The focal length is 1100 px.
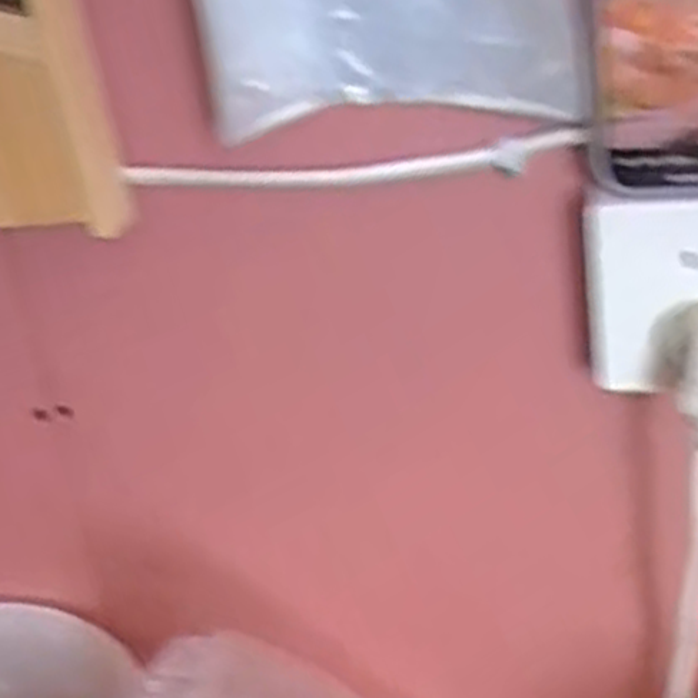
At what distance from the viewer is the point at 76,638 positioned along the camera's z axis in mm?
665

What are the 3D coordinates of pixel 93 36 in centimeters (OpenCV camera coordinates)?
(-10.7, -13.0, 45.2)

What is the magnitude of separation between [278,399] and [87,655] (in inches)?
8.95

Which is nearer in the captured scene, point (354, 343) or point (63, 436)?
point (354, 343)

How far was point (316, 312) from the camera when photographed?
50.7 centimetres

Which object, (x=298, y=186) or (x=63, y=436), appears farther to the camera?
(x=63, y=436)

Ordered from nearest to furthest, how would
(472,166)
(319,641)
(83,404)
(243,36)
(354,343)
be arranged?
1. (243,36)
2. (472,166)
3. (354,343)
4. (83,404)
5. (319,641)

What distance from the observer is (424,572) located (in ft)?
2.019

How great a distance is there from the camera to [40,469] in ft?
2.027

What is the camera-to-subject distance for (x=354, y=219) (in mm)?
467

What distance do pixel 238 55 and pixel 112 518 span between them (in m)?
0.312

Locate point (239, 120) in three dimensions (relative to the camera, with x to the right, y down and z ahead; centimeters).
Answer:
(-4.3, -8.9, 42.7)

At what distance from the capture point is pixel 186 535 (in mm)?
621

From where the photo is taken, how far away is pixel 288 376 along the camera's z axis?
1.764 feet

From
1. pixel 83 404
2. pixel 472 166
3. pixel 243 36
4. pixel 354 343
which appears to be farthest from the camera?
pixel 83 404

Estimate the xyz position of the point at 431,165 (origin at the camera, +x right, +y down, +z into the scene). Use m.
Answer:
(0.034, -0.076, 0.453)

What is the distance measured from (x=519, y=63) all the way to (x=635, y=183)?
0.065 m

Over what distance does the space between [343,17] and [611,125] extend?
0.371ft

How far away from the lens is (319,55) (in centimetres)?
43.3

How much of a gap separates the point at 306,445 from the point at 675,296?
21.2 cm

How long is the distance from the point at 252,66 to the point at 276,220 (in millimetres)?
75

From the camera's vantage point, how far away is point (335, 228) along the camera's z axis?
0.470 metres

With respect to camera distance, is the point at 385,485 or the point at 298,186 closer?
the point at 298,186
